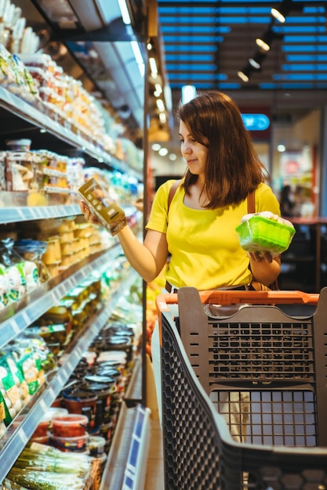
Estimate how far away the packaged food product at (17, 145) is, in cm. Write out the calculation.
Edge pixels: (5, 144), (31, 144)
True span ≈ 9.5 cm
Span in the image = 31 - 5 = 26 px
Focal length ≈ 650 px
Depth = focal length · true span / span in the image = 650 · 9.5 / 26 = 237.5 cm
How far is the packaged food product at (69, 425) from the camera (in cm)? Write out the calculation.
Edge pixels: (51, 426), (87, 424)
True span ≈ 15.0 cm
Span in the image = √((87 - 51)² + (426 - 424)²) = 36 px
Depth = focal length · true span / span in the image = 650 · 15.0 / 36 = 270.8 cm
